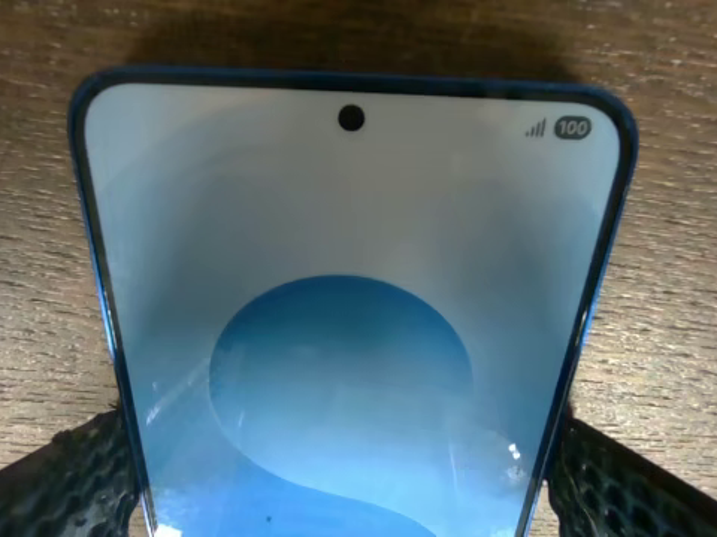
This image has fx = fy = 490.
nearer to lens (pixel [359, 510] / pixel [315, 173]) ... pixel [315, 173]
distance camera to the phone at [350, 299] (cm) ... 7.4
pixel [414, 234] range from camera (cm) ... 7.0
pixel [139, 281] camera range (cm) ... 7.2
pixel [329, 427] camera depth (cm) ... 8.4
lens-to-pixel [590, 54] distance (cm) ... 7.0
